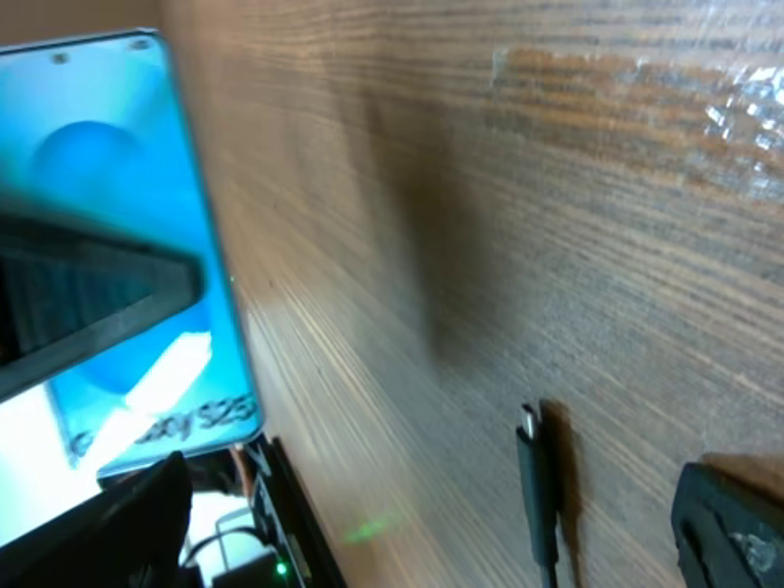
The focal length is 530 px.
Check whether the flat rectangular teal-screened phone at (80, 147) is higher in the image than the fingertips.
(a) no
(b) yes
b
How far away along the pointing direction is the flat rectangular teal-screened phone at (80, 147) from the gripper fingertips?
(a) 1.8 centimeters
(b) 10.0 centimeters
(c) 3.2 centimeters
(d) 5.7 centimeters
b
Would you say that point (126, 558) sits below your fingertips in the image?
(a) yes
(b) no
a
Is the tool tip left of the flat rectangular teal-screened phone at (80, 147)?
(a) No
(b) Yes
a
